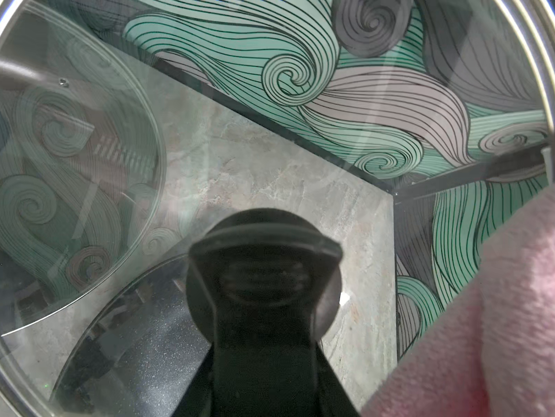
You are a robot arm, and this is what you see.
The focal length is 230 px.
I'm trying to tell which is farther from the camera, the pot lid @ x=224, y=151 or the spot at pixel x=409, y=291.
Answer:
The spot at pixel x=409, y=291 is the farther one.
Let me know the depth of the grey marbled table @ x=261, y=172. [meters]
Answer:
It's 0.470 meters away.
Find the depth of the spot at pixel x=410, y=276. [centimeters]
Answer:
Depth: 63.8 centimeters.
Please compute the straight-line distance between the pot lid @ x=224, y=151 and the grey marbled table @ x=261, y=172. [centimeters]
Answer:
About 8.2 centimeters apart.
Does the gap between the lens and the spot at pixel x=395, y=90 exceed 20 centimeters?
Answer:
Yes
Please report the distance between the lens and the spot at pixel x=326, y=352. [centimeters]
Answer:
I'd say 44.5 centimeters.
